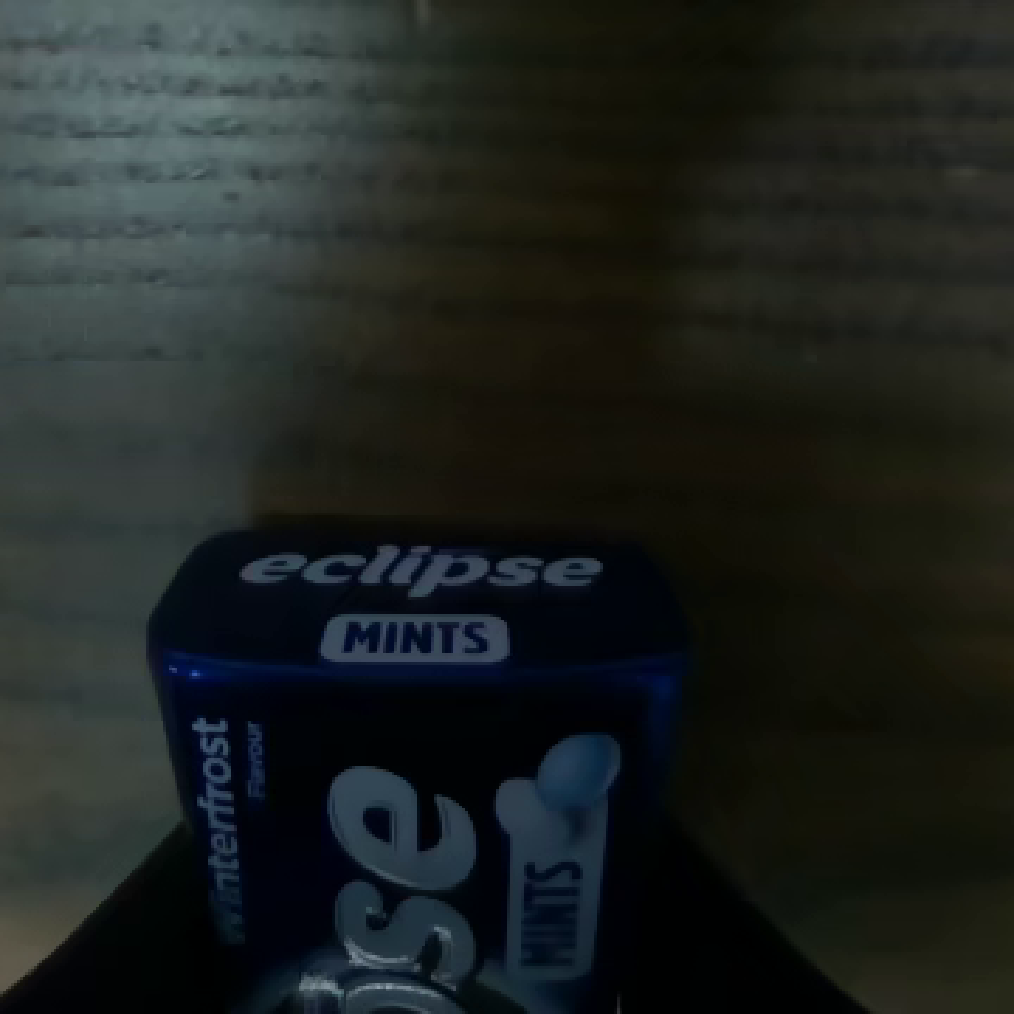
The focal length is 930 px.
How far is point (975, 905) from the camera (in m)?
0.10
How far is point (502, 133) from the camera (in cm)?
7.1
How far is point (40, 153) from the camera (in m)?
0.07
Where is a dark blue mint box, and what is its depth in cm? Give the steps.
Location: (421, 685)
Edge pixels: (178, 771), (663, 771)
Size in the image = 663 − 178 = 485 px
Actual size ≈ 3.4 cm
Distance = focal length × actual size ÷ size in the image = 930 × 3.4 ÷ 485 = 6.5 cm
